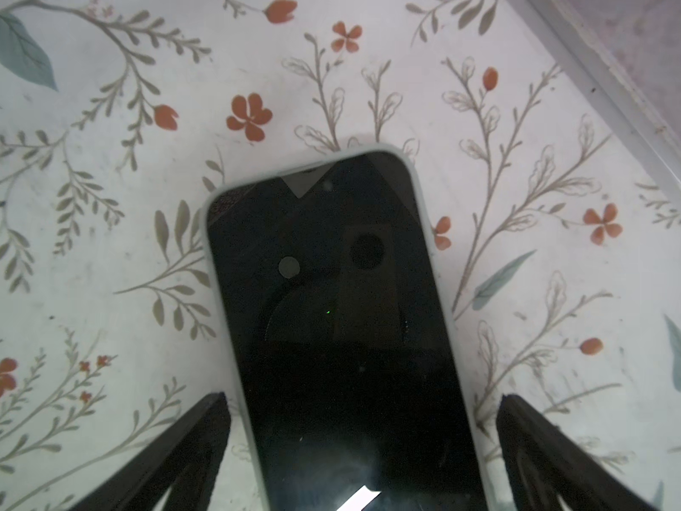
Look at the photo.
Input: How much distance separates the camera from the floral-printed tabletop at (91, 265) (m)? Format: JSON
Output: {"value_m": 0.115}
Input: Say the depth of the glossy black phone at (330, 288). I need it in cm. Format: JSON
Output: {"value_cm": 10.3}
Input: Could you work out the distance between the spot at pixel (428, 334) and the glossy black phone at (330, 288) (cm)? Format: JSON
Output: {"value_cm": 3.8}
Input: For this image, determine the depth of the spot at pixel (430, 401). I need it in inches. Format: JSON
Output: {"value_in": 3.9}
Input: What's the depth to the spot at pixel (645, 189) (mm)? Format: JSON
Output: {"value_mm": 96}
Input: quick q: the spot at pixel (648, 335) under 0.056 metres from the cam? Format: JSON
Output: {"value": false}
